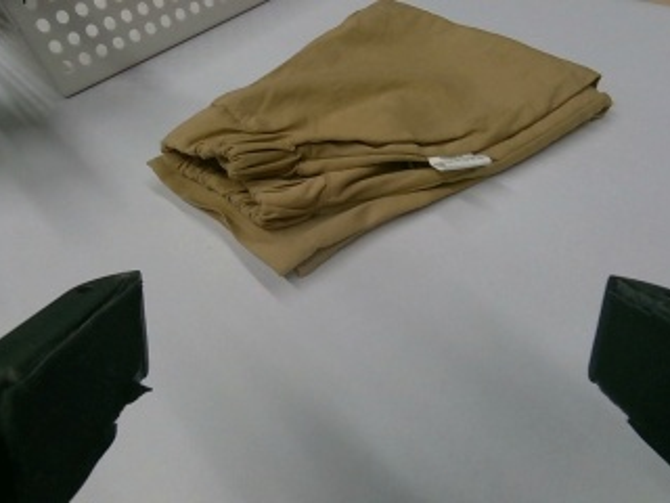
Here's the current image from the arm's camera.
Operator: What's the distance between the garment at (x=371, y=126) and the small white label at (x=459, y=162)?
Robot: Measured point to point, the garment at (x=371, y=126) and the small white label at (x=459, y=162) are 5.5cm apart.
Operator: Let me know the depth of the spot at pixel (x=88, y=424).
Robot: The range from the camera to the spot at pixel (x=88, y=424) is 6.8cm.
Operator: distance camera the garment at (x=371, y=126)
Robot: In this image, the depth of the garment at (x=371, y=126) is roughly 24.9cm.
Operator: Measure the spot at pixel (x=505, y=342) to the spot at pixel (x=348, y=317), straight line.
Robot: The spot at pixel (x=505, y=342) and the spot at pixel (x=348, y=317) sit about 6.4cm from each other.
Operator: Tell me how far into the scene the spot at pixel (x=162, y=124) sits, measured from the camera.
Robot: The distance between the camera and the spot at pixel (x=162, y=124) comes out to 31.7cm.
Operator: Estimate depth: the small white label at (x=459, y=162).
Robot: Looking through the camera, the small white label at (x=459, y=162) is about 22.0cm away.
Operator: Along the viewing direction, how far away is the spot at pixel (x=648, y=380)?
Robot: Measured from the camera, the spot at pixel (x=648, y=380) is 7.7cm away.
